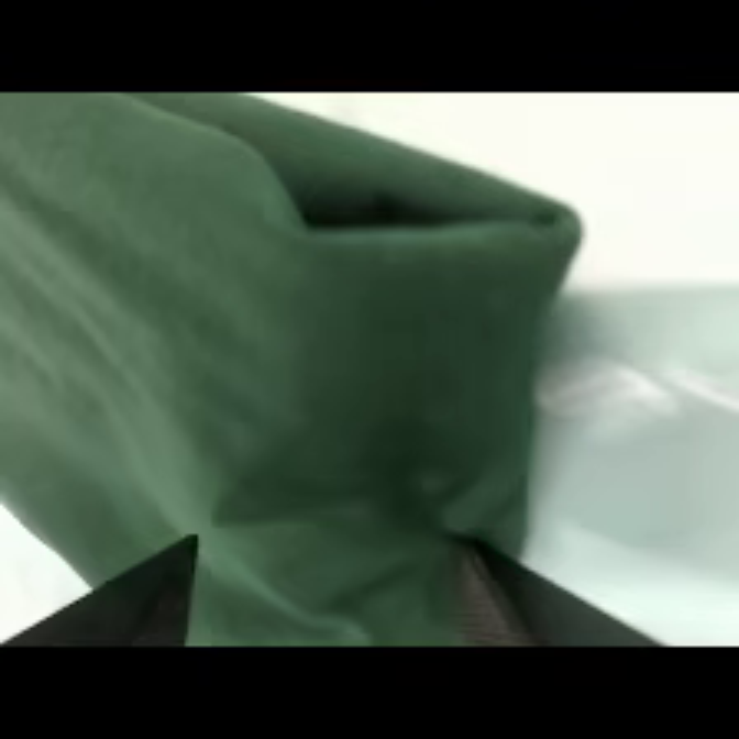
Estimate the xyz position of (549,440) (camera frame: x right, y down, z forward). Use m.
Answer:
(0.046, 0.006, 0.153)

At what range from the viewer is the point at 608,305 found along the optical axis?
0.440 feet

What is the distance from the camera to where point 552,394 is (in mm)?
148

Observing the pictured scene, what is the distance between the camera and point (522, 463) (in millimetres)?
159

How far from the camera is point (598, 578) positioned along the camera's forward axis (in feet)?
0.517

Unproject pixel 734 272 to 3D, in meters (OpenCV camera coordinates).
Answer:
(0.065, -0.022, 0.120)

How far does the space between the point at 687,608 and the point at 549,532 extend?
0.029 m

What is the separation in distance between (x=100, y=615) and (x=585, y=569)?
3.87 inches

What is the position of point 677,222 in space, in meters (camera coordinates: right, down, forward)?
(0.058, -0.030, 0.122)

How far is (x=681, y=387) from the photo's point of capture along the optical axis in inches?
5.19

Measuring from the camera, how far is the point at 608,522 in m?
0.151

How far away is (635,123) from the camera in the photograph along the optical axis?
120mm

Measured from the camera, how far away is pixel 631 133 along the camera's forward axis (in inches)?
4.76

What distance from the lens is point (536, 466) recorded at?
15.8 centimetres

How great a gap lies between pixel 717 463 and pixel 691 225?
0.042m

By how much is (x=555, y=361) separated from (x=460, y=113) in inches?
1.94

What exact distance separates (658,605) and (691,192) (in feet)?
0.263

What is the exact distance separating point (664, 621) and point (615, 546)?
18mm
